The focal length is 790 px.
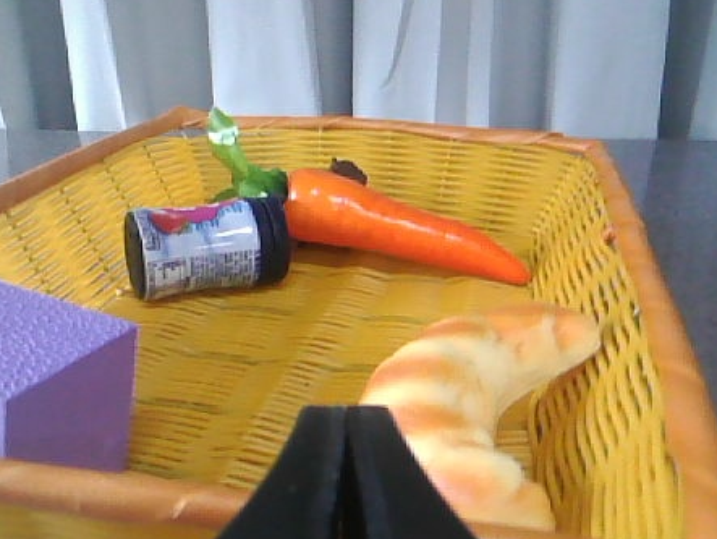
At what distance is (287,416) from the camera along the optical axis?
32.2 cm

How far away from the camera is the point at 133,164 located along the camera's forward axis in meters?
0.467

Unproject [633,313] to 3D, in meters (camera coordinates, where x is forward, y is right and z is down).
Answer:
(0.285, 0.097, 0.015)

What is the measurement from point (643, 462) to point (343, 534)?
0.142m

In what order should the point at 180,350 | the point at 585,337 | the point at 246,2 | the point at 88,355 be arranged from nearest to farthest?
1. the point at 88,355
2. the point at 585,337
3. the point at 180,350
4. the point at 246,2

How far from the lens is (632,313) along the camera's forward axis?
0.285 metres

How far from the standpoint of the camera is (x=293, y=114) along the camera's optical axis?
744 mm

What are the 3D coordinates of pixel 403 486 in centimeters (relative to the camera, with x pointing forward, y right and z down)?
(8.9, 0.5, 2.4)

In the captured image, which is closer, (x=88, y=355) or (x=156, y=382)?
(x=88, y=355)

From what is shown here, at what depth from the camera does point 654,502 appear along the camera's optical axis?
19.8 cm

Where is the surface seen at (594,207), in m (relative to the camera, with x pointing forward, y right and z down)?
(0.403, 0.119, -0.031)

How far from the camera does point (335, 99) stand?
75.3 centimetres

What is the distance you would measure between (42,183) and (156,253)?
0.067 metres

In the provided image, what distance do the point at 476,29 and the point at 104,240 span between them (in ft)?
1.394

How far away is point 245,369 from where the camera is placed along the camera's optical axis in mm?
354

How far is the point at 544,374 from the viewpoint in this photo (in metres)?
0.290

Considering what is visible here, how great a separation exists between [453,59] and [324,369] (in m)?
0.441

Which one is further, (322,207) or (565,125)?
(565,125)

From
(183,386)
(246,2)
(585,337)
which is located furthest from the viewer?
(246,2)

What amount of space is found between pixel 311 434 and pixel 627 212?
0.302 m

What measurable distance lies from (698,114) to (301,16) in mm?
368

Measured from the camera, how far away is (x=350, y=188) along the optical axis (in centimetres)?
44.0

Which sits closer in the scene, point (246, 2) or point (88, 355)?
point (88, 355)
